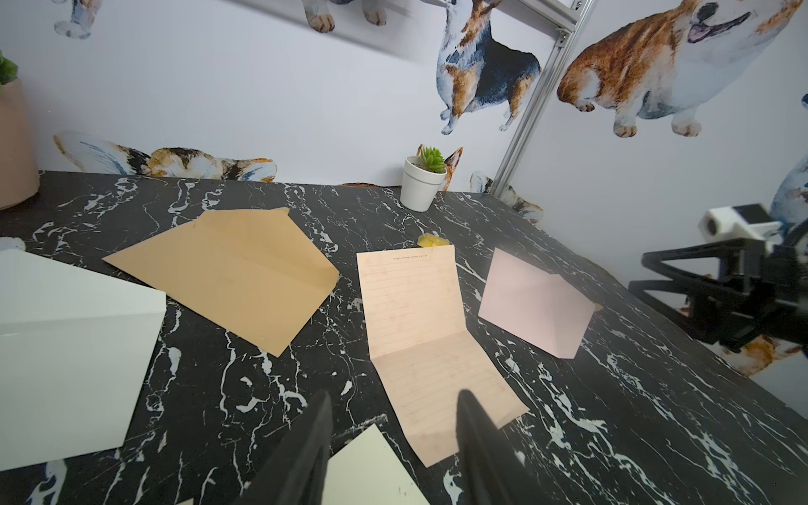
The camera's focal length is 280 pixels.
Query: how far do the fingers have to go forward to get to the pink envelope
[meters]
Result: 0.295 meters
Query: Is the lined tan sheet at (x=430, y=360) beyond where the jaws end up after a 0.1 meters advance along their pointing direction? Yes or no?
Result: yes
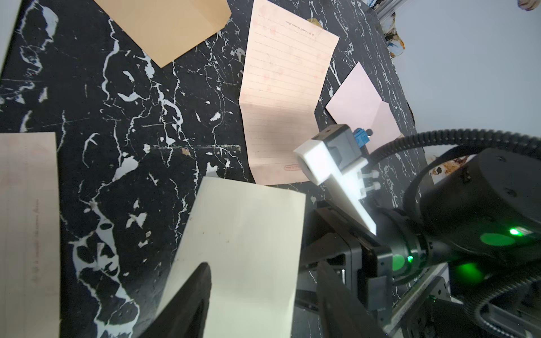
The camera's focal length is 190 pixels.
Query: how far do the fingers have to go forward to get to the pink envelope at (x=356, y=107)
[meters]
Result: 0.336 meters
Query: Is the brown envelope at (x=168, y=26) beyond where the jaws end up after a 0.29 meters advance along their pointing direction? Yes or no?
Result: no
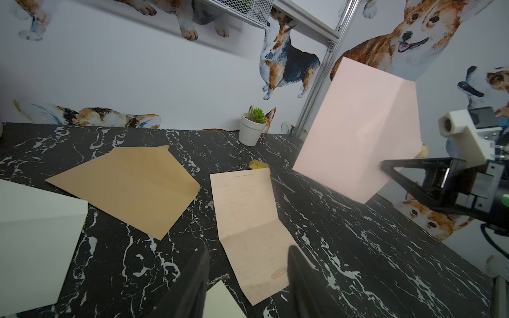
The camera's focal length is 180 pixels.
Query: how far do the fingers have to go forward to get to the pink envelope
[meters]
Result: 0.191 meters
